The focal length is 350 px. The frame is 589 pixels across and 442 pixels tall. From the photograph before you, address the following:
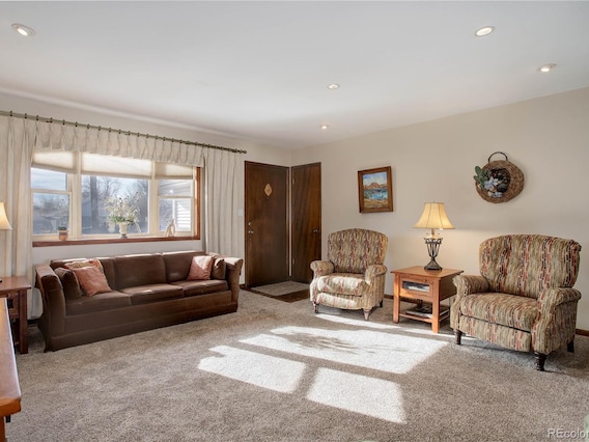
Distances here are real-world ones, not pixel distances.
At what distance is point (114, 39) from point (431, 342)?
3714 mm

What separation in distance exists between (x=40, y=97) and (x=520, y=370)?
5.18 meters

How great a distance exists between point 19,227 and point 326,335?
3.36 metres

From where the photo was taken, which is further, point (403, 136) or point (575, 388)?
point (403, 136)

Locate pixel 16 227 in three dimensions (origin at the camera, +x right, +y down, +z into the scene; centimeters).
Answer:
(-290, 7, 360)

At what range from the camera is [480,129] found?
14.3 ft

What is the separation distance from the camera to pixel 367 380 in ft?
8.48

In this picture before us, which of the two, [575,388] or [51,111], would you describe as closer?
[575,388]

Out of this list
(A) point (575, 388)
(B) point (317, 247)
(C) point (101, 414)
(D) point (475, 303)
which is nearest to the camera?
(C) point (101, 414)

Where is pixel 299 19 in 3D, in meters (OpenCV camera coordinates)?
(0.03, -1.34, 2.36)

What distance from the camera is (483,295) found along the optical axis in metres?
3.32

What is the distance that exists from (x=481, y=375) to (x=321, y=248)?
12.0 feet

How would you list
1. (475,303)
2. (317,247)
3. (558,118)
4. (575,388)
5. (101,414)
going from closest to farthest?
(101,414) → (575,388) → (475,303) → (558,118) → (317,247)

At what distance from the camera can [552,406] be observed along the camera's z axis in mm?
2267

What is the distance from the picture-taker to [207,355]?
300 cm

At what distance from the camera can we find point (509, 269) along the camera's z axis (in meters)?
3.52

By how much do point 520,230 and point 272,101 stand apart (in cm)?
314

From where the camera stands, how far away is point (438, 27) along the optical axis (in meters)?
2.49

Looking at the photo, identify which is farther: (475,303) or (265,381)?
(475,303)

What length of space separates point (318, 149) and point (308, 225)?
1.35 m

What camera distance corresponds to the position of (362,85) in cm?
354

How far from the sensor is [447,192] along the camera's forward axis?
4646 mm

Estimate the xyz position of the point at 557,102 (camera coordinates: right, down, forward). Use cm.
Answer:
(276, -125, 382)
